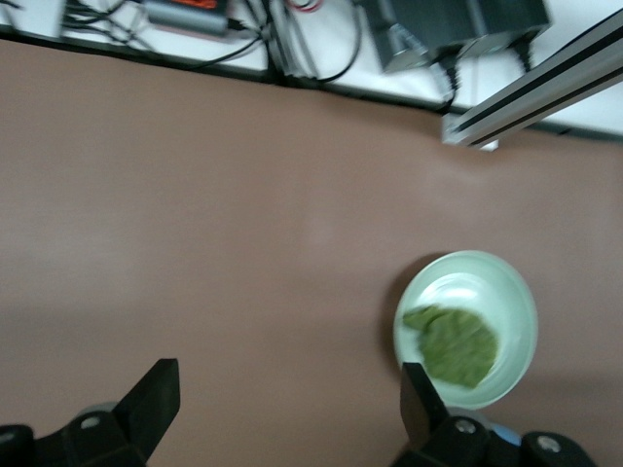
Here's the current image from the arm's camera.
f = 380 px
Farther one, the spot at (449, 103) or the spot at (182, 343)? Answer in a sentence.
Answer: Of the spot at (449, 103) and the spot at (182, 343), the more remote from the camera is the spot at (449, 103).
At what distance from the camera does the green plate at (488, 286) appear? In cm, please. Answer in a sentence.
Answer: The z-distance from the camera to the green plate at (488, 286) is 50.3 centimeters.
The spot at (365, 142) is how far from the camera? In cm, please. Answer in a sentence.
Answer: The distance from the camera to the spot at (365, 142) is 49.5 centimeters.
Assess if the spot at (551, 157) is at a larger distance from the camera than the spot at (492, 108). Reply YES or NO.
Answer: YES
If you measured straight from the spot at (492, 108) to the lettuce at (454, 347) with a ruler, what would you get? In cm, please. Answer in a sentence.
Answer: From the spot at (492, 108) to the lettuce at (454, 347) it is 29.1 centimeters.
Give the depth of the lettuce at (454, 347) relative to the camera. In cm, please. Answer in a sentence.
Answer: Measured from the camera, the lettuce at (454, 347) is 47.5 centimeters away.
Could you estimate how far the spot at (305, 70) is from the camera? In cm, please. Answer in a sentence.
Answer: The spot at (305, 70) has a depth from the camera of 47.2 centimeters.
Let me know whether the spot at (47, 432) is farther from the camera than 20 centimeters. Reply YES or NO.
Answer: YES
